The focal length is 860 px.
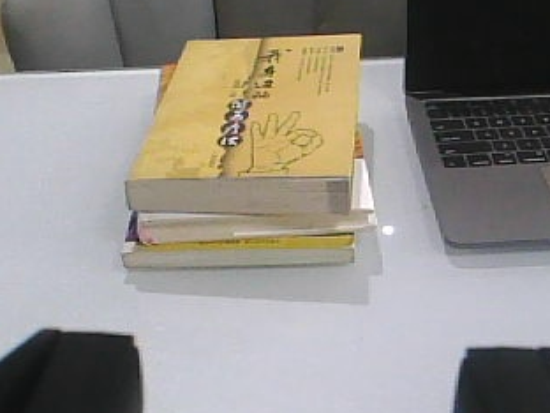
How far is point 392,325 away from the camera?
524 mm

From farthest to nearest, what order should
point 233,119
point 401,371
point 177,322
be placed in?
point 233,119 → point 177,322 → point 401,371

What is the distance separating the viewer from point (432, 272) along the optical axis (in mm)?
562

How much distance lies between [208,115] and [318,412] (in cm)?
23.8

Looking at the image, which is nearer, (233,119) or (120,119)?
(233,119)

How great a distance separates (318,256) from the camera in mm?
569

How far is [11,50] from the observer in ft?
3.143

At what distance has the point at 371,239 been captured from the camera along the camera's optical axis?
0.594m

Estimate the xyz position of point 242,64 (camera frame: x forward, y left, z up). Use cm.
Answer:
(68.0, 2.6, 11.2)

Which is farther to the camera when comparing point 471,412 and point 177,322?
point 177,322

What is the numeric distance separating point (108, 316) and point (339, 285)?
0.147 m

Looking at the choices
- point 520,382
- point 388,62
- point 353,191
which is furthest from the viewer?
point 388,62

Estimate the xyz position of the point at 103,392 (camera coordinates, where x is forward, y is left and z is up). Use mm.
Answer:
(100, 20, -21)

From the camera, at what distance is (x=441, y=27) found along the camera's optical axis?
71.8 cm

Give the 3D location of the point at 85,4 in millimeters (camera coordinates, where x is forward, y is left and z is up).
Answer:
(1004, 217, 232)

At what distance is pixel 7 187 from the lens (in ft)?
2.189

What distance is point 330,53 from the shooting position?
2.232 feet

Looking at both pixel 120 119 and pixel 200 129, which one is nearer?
pixel 200 129

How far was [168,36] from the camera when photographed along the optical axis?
1073 mm

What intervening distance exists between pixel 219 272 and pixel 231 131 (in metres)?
0.098

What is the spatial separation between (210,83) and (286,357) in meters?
0.242

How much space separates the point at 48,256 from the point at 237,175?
149 mm

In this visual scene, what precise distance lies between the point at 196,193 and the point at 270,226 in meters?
0.053
